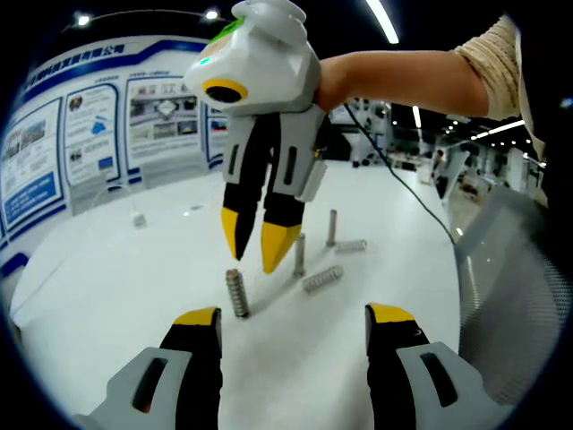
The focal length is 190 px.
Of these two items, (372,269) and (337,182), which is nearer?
(372,269)

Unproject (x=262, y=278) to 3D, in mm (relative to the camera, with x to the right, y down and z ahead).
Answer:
(-33, 74, 229)

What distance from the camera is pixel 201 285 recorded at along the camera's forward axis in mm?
210

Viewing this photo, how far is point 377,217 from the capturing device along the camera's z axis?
0.409 meters

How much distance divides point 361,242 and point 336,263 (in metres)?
0.062

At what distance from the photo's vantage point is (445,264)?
0.223 metres

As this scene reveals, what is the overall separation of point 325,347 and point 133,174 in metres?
2.139

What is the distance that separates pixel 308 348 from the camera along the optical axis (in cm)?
13.8

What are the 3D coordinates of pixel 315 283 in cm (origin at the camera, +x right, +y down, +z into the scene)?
(3.0, 7.3, 20.7)

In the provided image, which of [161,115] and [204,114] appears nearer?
[161,115]

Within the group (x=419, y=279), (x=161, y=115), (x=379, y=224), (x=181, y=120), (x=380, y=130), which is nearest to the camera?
(x=419, y=279)

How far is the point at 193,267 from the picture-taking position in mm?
243

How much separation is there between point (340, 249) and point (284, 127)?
0.686ft

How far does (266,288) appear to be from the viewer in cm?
21.2

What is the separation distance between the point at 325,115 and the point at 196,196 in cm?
59.4

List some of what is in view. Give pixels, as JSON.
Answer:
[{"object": "blue-and-white wall posters", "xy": [89, 124]}]

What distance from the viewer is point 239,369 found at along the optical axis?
0.378 ft

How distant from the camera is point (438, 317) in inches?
5.54
